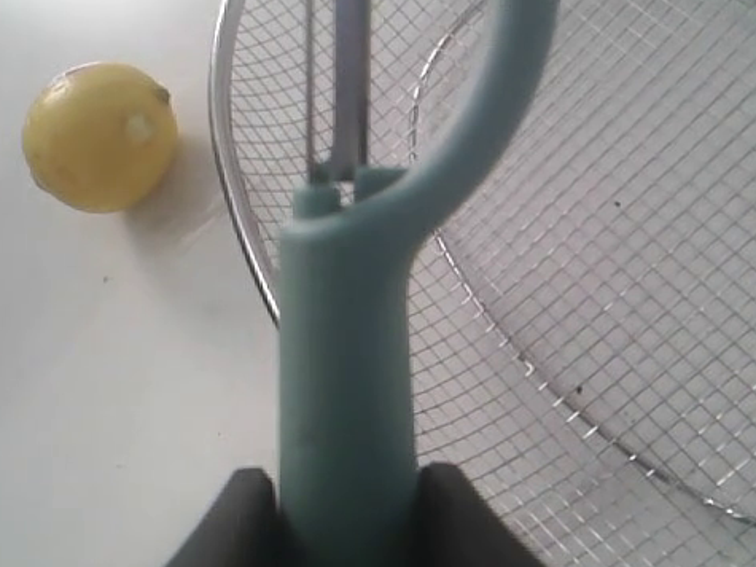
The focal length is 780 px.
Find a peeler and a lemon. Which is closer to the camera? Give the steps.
Peeler: pixel (349, 387), depth ≈ 11.0 cm
Lemon: pixel (97, 137), depth ≈ 31.0 cm
Comparison: 11.0 < 31.0
Closer to the camera: peeler
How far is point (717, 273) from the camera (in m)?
0.239
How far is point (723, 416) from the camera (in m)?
0.230
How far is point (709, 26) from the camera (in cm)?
25.5
